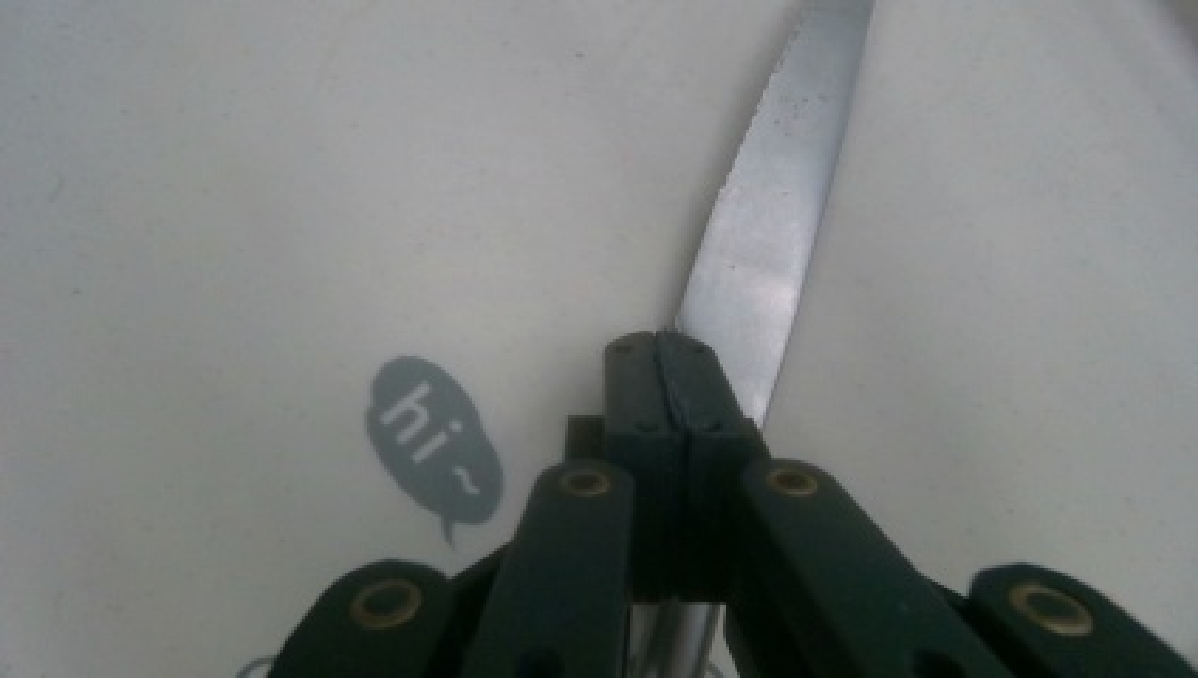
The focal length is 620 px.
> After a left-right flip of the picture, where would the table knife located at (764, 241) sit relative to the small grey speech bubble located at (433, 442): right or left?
left
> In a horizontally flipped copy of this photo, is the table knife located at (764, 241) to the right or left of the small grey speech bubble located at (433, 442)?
left
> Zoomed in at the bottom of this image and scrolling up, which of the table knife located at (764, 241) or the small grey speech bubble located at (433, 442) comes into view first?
the small grey speech bubble
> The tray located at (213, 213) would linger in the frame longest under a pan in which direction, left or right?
left
